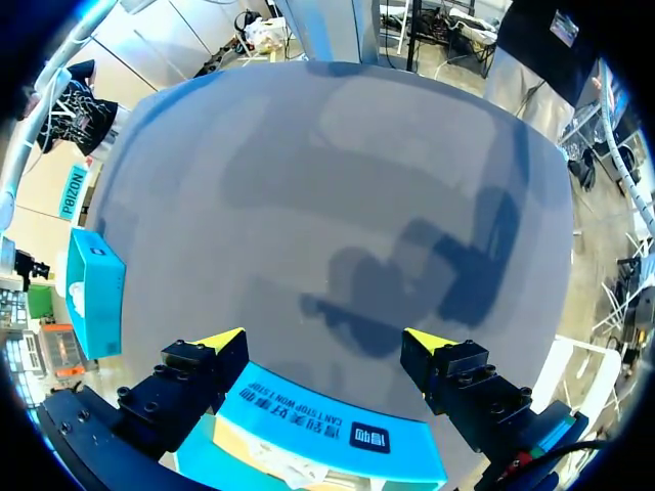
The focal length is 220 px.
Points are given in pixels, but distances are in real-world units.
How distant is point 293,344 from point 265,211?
213 mm

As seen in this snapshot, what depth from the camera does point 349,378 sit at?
0.923 feet

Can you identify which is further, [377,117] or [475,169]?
[377,117]

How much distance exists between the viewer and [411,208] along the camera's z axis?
0.971 ft

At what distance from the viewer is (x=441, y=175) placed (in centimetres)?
29.3

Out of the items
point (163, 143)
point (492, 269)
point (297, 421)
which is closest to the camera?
point (297, 421)

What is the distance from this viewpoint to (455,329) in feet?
0.861

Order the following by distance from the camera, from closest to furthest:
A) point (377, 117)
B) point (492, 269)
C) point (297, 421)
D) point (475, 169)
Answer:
point (297, 421) < point (492, 269) < point (475, 169) < point (377, 117)

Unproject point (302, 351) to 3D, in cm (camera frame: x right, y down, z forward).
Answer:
(-3.5, 15.1, 29.9)

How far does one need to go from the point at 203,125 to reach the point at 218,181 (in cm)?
20.3

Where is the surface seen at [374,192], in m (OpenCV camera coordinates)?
(0.072, -0.086, 0.309)

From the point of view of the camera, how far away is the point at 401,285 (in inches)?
11.27

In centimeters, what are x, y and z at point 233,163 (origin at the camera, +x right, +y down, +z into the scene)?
(-17.6, -16.7, 36.4)

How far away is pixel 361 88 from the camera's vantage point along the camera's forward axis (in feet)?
1.107

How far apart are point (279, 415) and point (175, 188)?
1.584 ft

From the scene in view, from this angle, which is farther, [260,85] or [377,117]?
[260,85]

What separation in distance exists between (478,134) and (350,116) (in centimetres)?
24.7

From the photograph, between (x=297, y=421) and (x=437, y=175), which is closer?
(x=297, y=421)

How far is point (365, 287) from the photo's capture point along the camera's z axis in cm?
29.5

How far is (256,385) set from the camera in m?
0.254

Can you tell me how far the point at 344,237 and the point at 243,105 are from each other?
385mm

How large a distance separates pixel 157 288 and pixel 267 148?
38.2 cm

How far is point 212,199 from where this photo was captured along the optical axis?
0.362 m
